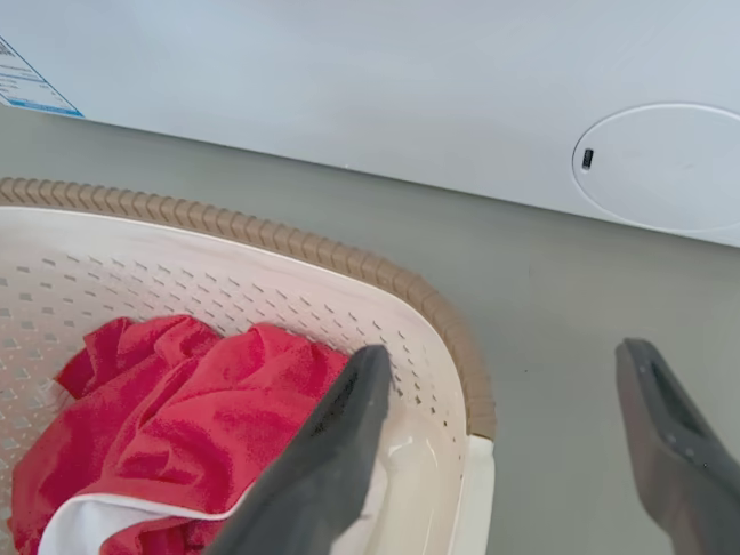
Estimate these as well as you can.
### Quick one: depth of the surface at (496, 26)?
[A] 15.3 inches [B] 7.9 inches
B

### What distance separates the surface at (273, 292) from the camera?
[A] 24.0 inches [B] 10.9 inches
B

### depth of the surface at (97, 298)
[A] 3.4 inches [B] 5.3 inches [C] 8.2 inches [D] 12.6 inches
D

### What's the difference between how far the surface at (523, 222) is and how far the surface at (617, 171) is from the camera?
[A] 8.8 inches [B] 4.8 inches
B

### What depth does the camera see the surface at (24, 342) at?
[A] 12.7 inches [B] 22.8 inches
A

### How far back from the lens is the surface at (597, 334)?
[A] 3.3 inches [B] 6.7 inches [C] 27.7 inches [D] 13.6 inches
D

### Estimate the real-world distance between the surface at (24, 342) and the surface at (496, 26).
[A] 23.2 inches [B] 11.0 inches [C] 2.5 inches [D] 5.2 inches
B

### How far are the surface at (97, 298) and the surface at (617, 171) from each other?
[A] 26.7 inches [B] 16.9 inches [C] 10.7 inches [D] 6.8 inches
C

